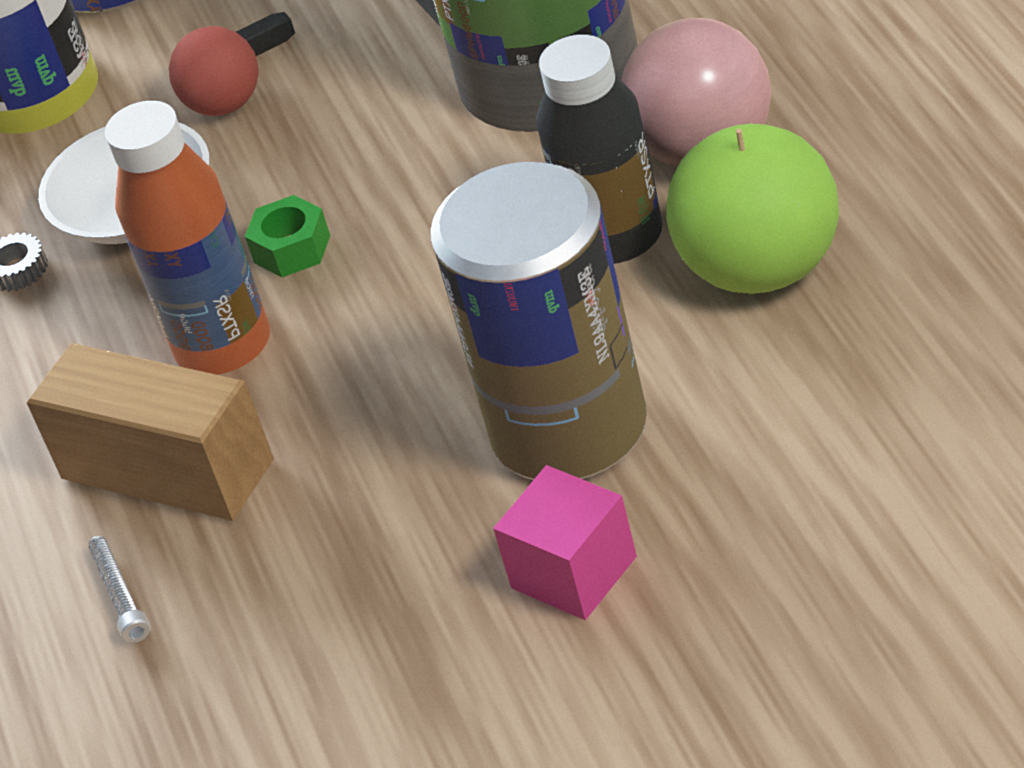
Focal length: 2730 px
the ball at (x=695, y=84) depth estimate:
118cm
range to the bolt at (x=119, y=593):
110cm
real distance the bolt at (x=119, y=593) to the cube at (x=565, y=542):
19cm
